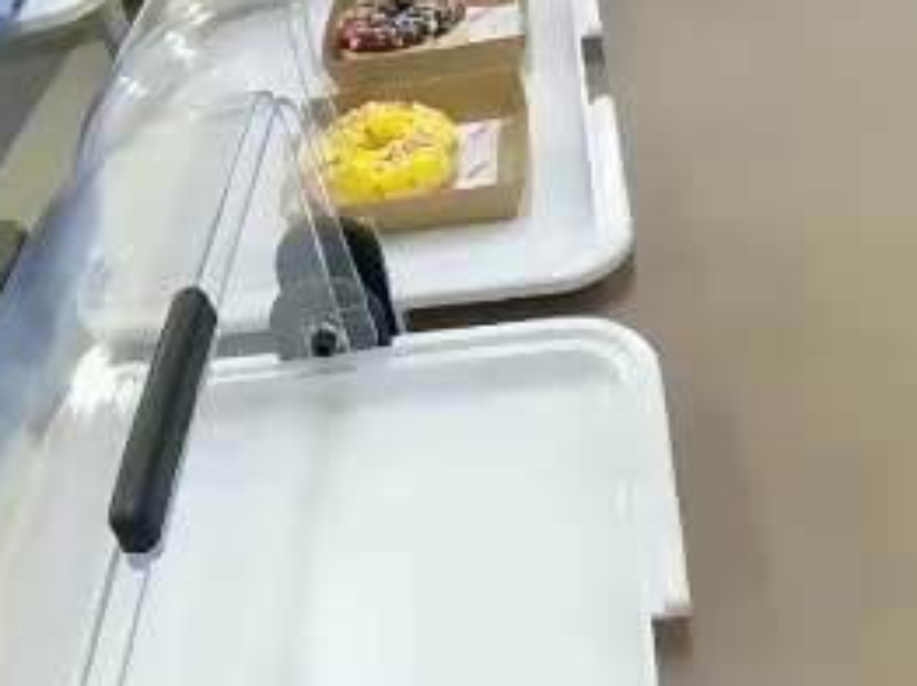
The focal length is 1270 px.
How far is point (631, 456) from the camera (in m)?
0.539
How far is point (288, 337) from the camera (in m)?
0.601
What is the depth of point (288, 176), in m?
0.534
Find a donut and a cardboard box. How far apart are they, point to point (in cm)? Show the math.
Donut: at (397, 19), depth ≈ 85.1 cm
Cardboard box: at (491, 43), depth ≈ 81.6 cm
Gap in the image plane ≈ 7.3 cm
Depth gap = 85.1 − 81.6 = 3.5 cm
Distance = √(gap in the image plane² + depth gap²) = √(7.3² + 3.5²) = 8.1 cm
